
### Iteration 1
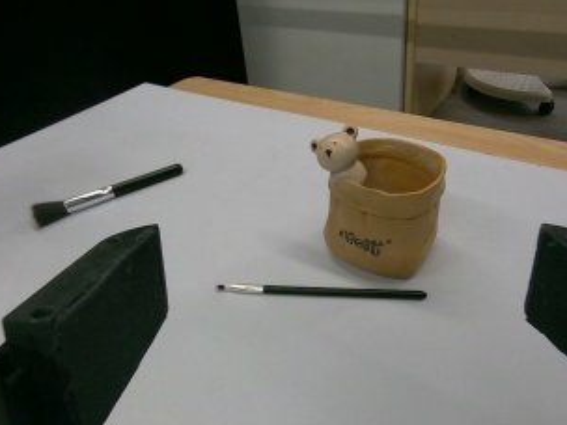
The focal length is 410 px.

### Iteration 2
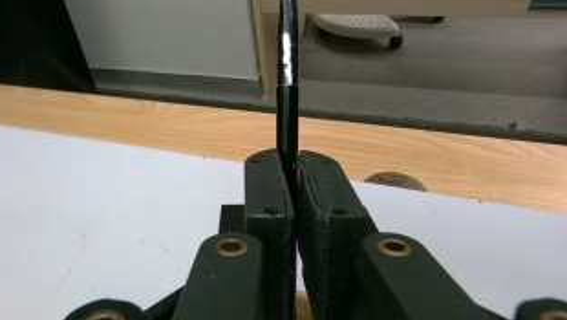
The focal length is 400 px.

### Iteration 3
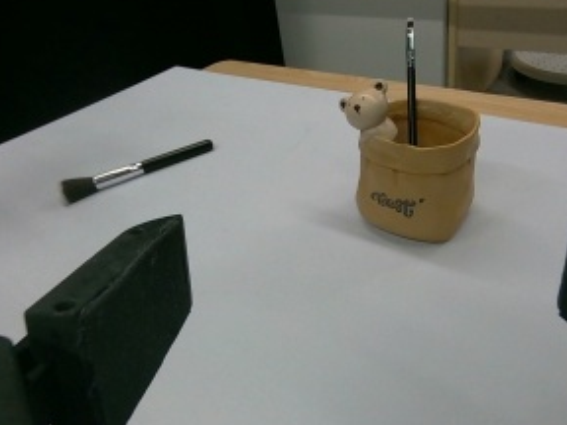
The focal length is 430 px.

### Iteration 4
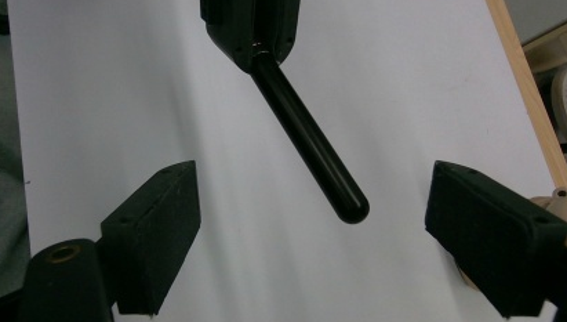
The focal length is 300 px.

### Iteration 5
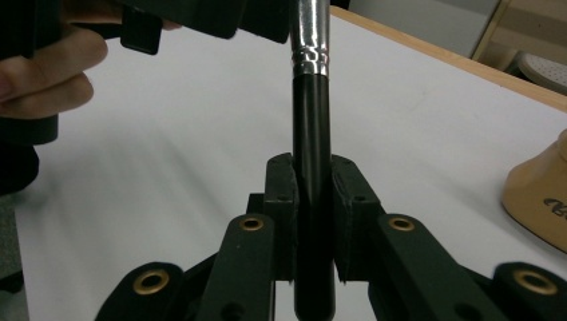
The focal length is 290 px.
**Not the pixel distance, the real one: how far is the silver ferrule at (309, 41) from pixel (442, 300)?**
I'd say 0.066 metres.

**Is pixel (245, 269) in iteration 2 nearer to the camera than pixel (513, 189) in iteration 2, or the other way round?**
Pixel (245, 269) in iteration 2 is nearer the lens.

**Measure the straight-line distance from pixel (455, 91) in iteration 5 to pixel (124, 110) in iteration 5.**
Somewhere around 0.380 metres.

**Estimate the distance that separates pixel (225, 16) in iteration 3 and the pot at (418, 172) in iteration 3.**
1.473 metres

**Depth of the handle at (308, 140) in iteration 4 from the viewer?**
Around 0.110 metres.

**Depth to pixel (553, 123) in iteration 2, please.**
That's 1.323 metres.

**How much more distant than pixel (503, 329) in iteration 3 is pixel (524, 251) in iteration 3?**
0.040 metres.

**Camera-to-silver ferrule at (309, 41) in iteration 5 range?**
The camera is 0.079 metres from the silver ferrule at (309, 41) in iteration 5.

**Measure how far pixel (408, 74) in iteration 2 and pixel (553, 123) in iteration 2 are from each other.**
Estimated: 0.514 metres.

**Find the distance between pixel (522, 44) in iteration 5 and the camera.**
Pixel (522, 44) in iteration 5 sits about 1.166 metres away.

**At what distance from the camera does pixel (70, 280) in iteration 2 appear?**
The camera is 0.236 metres from pixel (70, 280) in iteration 2.

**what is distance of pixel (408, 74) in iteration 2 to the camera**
1.611 metres, roughly.

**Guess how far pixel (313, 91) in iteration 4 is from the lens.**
0.250 metres, roughly.

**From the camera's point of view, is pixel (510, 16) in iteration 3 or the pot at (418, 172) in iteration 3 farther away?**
The more distant is pixel (510, 16) in iteration 3.

